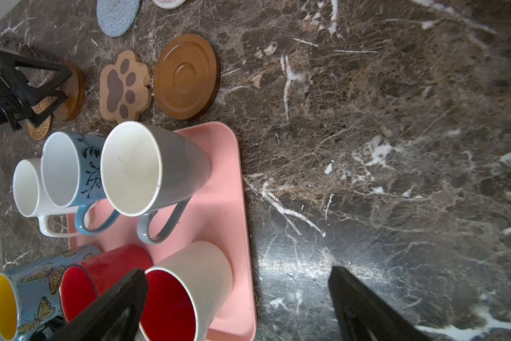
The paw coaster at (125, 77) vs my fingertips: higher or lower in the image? higher
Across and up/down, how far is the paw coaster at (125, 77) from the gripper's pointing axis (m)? left 0.182 m, up 0.072 m
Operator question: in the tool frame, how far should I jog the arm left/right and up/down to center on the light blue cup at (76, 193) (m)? left 0.172 m, down 0.028 m
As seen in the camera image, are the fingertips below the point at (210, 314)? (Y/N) N
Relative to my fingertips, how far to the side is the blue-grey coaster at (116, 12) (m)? left 0.201 m
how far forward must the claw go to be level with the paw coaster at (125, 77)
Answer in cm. approx. 28.7 cm
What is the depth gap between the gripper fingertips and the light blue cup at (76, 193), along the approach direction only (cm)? approx. 11.3 cm
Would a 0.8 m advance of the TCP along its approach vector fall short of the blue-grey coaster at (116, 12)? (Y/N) N
